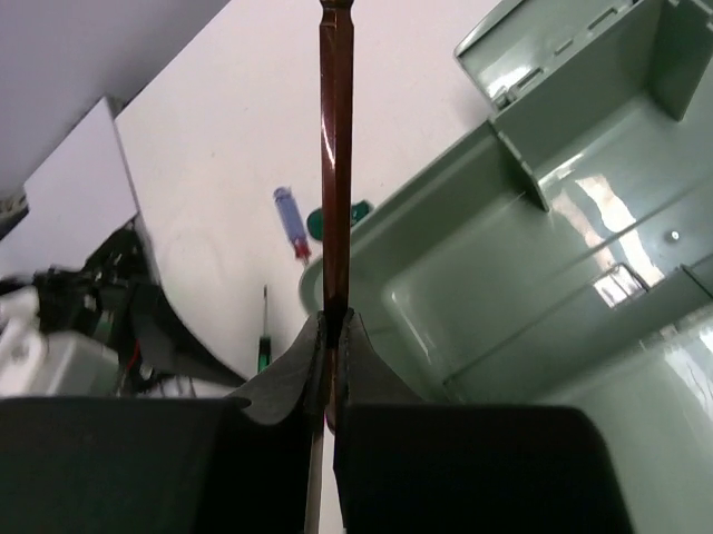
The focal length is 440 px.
- If I drew a straight line from the surface at (222, 418) to the blue-purple screwdriver seen at (292, 223), how long would it be?
- 404 millimeters
